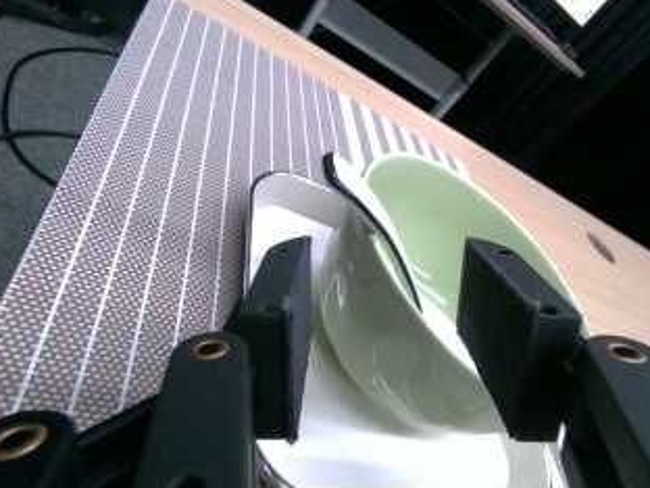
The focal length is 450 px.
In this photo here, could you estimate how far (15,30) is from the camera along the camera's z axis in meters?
1.236

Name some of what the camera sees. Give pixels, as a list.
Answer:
- lit screen [580,3]

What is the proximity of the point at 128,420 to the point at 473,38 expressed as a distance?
92.88 inches

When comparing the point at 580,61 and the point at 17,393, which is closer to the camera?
the point at 17,393

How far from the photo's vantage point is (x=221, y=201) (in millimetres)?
220

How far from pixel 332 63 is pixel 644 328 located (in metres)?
0.414

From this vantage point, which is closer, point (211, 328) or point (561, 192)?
point (211, 328)

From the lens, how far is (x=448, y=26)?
2.046m

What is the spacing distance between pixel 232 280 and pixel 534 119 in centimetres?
269.5

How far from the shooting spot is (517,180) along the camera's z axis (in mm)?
528

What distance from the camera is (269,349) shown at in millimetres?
74

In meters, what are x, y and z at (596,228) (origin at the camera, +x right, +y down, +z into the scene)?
(0.372, -0.021, 0.599)

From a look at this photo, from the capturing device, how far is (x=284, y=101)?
1.050 ft

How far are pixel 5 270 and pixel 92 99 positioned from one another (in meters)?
0.595

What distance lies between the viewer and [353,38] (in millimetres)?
1936

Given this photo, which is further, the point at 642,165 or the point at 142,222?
the point at 642,165

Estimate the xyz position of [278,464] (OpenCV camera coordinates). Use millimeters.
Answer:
(-15, 73, 150)

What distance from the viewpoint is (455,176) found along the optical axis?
0.708ft
